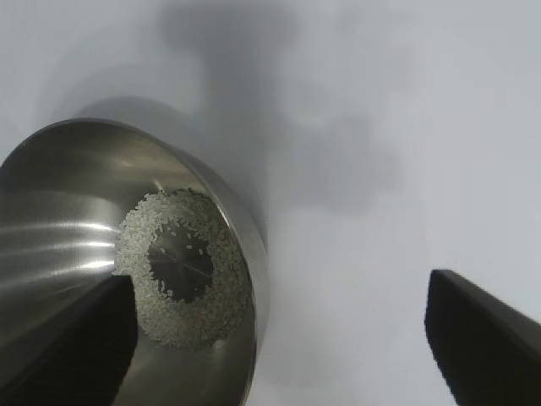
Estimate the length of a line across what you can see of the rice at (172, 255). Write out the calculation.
Actual span ≈ 12.1 cm
Edge pixels: (144, 198), (215, 340)
Span in pixels = √((215 - 144)² + (340 - 198)²) = 159 px
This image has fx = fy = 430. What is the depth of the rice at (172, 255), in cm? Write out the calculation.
Depth = focal length × actual span / span in pixels = 430 × 12.1 / 159 = 32.7 cm
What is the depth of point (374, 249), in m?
0.296
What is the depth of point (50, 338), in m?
0.085
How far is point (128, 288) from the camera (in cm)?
11.5
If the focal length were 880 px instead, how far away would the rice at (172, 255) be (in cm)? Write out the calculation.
Depth = focal length × actual span / span in pixels = 880 × 12.1 / 159 = 67.0 cm
